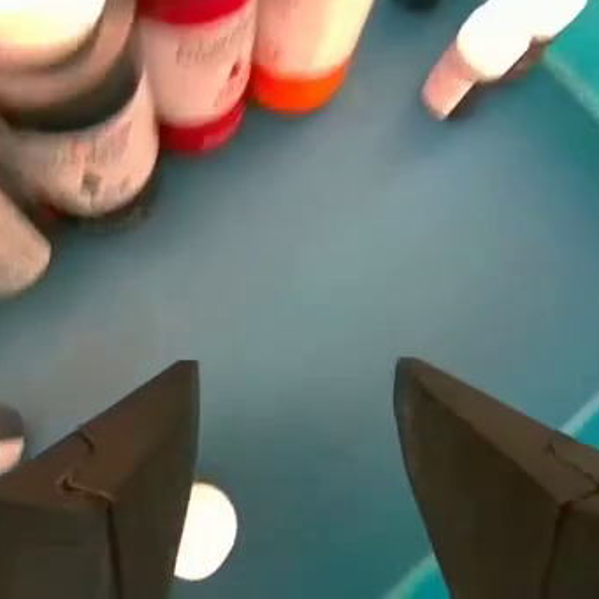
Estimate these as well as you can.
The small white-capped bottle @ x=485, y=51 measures two centimetres across.
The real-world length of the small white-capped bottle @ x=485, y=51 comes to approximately four centimetres.
